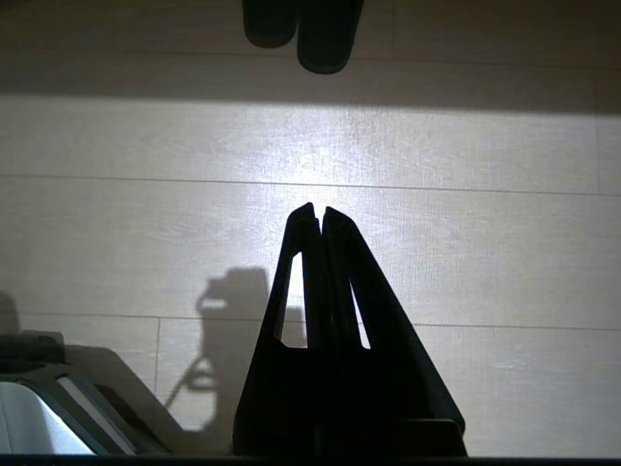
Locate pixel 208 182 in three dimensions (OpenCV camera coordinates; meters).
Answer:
(-0.149, -0.072, 0.595)

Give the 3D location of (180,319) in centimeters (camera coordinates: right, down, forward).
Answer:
(-18.4, 12.1, 57.2)

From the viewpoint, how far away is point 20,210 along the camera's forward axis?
0.570 metres

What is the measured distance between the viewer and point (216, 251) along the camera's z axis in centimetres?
58.6

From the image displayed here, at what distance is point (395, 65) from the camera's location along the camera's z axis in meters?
0.634

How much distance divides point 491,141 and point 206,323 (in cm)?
49.3

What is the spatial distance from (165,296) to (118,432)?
223mm

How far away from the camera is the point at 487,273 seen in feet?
2.006

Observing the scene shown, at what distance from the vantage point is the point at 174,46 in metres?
0.610

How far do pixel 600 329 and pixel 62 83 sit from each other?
860 mm

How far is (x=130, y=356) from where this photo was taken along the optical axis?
1.842ft

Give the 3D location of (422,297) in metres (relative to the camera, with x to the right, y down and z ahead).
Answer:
(0.156, 0.091, 0.601)

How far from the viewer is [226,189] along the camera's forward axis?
596 mm

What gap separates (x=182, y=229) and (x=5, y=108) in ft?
1.042

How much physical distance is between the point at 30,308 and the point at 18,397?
28.7 cm

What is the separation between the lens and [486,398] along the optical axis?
59.3cm

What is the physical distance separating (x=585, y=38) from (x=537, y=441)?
602 mm

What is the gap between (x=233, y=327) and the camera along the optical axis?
577mm
